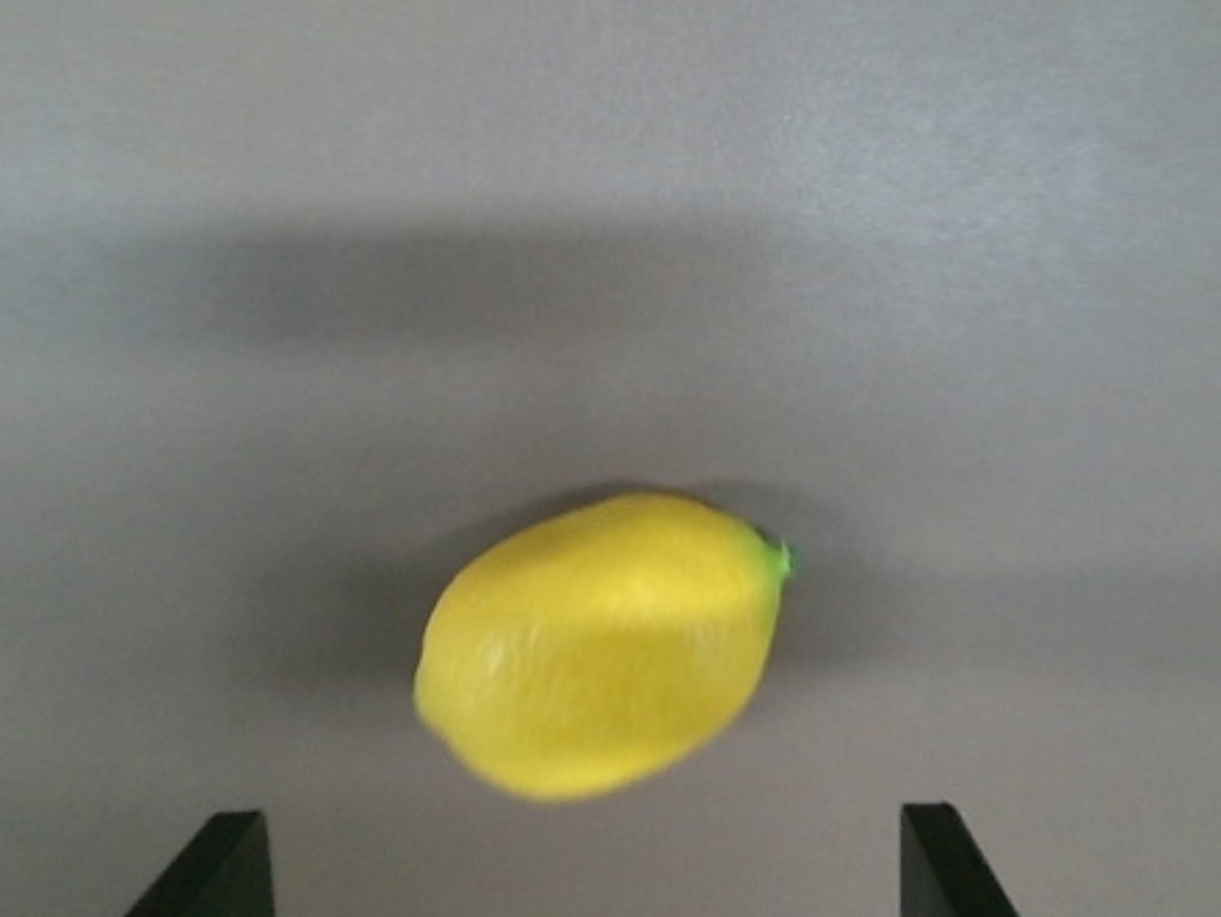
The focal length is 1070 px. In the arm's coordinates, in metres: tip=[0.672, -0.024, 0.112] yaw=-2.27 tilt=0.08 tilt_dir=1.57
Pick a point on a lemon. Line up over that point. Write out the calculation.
Lemon: at (600, 642)
Spot straight below the gripper: (625, 650)
Error right in the image ≈ -0.006 m
Error up in the image ≈ 0.002 m
Image right, in the arm's axes = (cos(yaw), sin(yaw)) = (cos(-2.27), sin(-2.27)) = (-0.644, -0.765)
Image up, in the arm's axes = (-sin(yaw), cos(yaw)) = (0.765, -0.644)
Move = error right × image right + error up × image up = -0.006 × (-0.644, -0.765) + 0.002 × (0.765, -0.644) = (0.005, 0.003) m
New position = tip + move = (0.672, -0.024) + (0.005, 0.003) = (0.677, -0.021) m
Distance to move = √(0.005² + 0.003²) = 0.006 m
Already lined up (within 0.02 m)? 0.006 < 0.02, so yes
